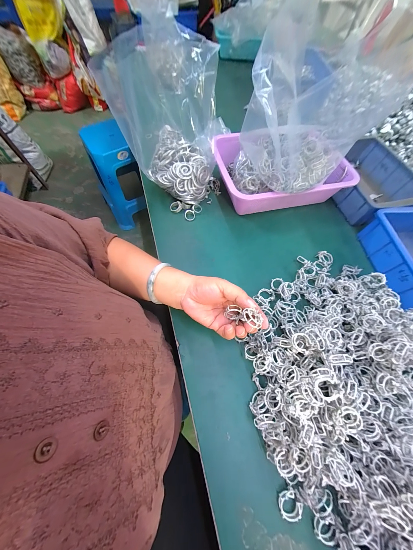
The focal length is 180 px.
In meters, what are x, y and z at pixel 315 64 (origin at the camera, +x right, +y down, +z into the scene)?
(0.356, -0.688, 0.597)

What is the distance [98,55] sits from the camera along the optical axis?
1.360m

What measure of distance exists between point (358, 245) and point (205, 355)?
42.7cm

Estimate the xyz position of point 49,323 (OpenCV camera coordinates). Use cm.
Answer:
(-12.9, 4.0, 15.0)

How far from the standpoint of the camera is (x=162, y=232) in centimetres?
41.5

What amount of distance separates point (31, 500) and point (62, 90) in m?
2.683

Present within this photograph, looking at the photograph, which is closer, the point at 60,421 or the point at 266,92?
the point at 60,421

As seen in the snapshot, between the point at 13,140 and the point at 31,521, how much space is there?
1821 millimetres

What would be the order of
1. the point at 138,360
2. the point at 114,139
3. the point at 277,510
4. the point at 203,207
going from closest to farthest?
the point at 138,360
the point at 277,510
the point at 203,207
the point at 114,139

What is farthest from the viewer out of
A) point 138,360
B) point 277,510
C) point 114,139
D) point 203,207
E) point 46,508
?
point 114,139

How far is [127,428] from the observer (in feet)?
0.552

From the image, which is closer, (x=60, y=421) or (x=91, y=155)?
(x=60, y=421)

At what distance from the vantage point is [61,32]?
1.332 metres

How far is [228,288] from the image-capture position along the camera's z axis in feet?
0.799

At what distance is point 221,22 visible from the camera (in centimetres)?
77.5

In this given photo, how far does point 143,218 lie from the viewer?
1252 mm

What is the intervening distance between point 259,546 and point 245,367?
0.188 m

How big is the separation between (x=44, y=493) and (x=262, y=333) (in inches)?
10.35

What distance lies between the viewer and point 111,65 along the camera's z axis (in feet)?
4.708

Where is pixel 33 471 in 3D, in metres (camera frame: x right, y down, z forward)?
(-0.111, 0.126, 0.117)

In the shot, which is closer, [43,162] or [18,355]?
[18,355]

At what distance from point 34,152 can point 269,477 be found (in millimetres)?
1986

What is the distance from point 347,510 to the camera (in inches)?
8.67
